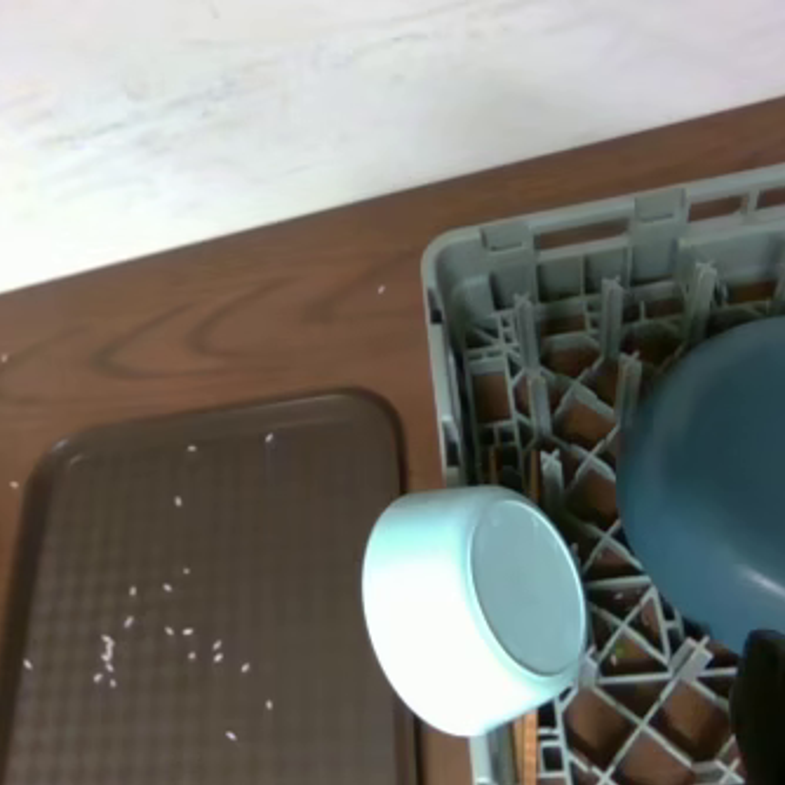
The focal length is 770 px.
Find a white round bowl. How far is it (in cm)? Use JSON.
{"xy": [475, 609], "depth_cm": 32.1}
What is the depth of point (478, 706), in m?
0.33
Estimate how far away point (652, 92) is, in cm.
57.5
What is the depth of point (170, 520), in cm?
56.9
